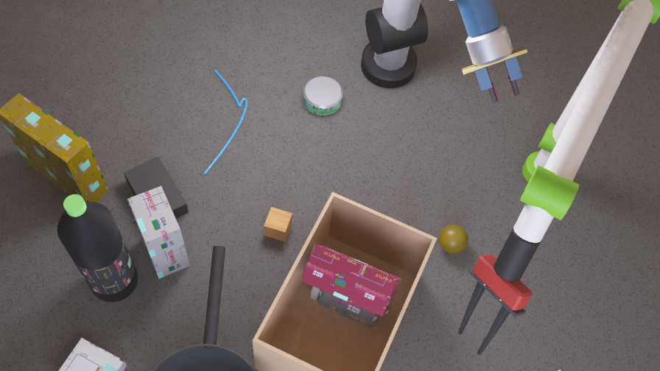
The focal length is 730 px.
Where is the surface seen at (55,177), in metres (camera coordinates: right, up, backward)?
(-0.527, 0.016, -1.410)

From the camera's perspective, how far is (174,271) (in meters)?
1.39

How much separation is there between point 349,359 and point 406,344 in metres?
0.11

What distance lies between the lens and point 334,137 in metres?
1.56

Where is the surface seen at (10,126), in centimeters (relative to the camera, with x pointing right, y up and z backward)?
(-57.9, 10.8, -133.2)

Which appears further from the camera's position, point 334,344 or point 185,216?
point 185,216

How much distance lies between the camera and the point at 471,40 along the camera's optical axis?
113.1 cm

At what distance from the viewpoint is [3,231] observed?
1.41 meters

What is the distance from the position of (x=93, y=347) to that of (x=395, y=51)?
0.84 metres

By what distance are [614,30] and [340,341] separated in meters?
0.70

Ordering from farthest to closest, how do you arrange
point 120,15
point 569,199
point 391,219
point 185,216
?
point 120,15
point 185,216
point 391,219
point 569,199

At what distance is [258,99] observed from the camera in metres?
1.59

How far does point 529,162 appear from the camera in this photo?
1.51 metres

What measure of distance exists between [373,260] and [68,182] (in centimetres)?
59.6

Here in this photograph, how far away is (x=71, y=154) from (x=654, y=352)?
112.3 centimetres

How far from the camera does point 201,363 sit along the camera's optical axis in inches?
50.66

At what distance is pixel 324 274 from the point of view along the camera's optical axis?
47.72 inches

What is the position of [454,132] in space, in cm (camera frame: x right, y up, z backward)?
(26.7, 11.5, -158.2)

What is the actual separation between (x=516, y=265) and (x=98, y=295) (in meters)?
0.75

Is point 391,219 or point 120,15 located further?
point 120,15

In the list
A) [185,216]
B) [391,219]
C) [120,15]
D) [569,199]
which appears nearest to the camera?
[569,199]

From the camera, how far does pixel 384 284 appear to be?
1194 millimetres
